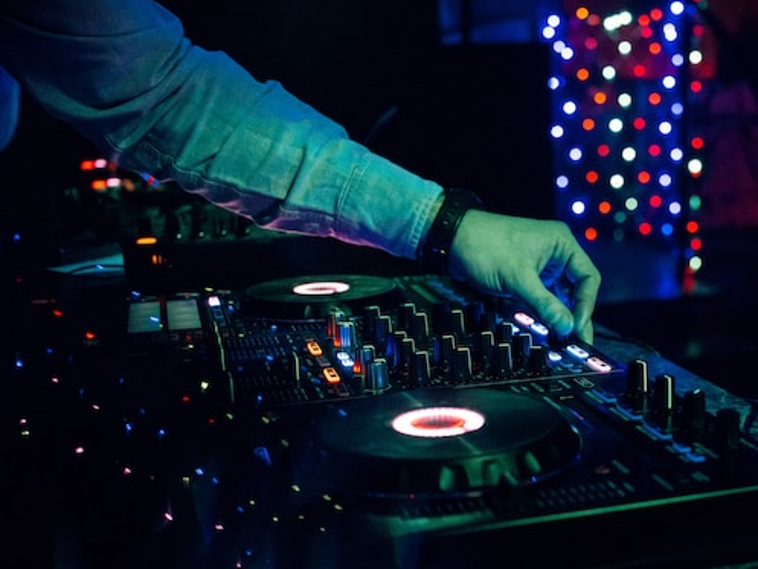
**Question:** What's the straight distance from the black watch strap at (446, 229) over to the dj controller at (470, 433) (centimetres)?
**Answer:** Looks like 35.3 centimetres.

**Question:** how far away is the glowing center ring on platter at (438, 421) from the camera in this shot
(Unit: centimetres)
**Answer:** Roughly 90.5 centimetres from the viewpoint.

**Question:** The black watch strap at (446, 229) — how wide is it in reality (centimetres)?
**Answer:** I'd put it at 2.0 centimetres.

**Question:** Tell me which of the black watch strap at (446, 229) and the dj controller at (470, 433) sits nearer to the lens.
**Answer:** The dj controller is the nearer one.

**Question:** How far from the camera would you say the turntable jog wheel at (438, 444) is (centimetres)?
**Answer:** About 82.3 centimetres from the camera.

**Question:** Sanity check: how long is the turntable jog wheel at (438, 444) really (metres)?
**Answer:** Around 0.165 metres long.

